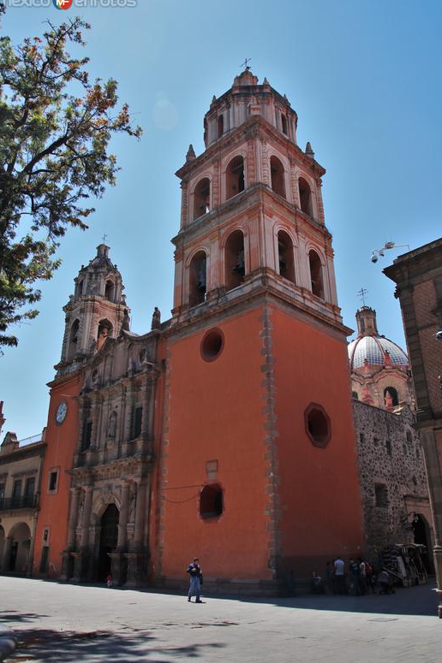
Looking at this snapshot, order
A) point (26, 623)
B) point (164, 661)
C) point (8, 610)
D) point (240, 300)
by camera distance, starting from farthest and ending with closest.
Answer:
1. point (240, 300)
2. point (8, 610)
3. point (26, 623)
4. point (164, 661)

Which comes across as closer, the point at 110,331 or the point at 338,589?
the point at 338,589

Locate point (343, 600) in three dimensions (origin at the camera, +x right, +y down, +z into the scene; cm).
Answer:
(299, 661, 1292)

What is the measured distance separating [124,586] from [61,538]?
694 cm

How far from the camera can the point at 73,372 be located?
88.5ft

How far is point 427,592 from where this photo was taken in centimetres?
1500

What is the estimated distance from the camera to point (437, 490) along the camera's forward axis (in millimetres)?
10510

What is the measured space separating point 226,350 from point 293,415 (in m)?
3.20

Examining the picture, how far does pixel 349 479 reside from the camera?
1817 cm

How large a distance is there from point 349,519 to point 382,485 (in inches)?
199

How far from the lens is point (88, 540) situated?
71.2ft

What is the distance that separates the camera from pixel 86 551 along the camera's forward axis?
21.5 meters

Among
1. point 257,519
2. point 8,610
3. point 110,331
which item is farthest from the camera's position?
point 110,331

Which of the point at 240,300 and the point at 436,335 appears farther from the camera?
the point at 240,300

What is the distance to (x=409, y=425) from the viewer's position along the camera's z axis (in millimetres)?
25721

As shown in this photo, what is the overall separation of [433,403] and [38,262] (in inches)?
384

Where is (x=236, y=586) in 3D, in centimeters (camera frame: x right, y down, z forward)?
(44, 705, 1457)

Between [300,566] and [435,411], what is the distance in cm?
657

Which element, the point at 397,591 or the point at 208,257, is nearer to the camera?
the point at 397,591

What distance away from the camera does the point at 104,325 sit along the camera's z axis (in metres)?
29.7

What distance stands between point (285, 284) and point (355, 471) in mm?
7096

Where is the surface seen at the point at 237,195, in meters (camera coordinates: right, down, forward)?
(0.64, -5.25, 20.27)

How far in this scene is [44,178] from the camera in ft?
41.5
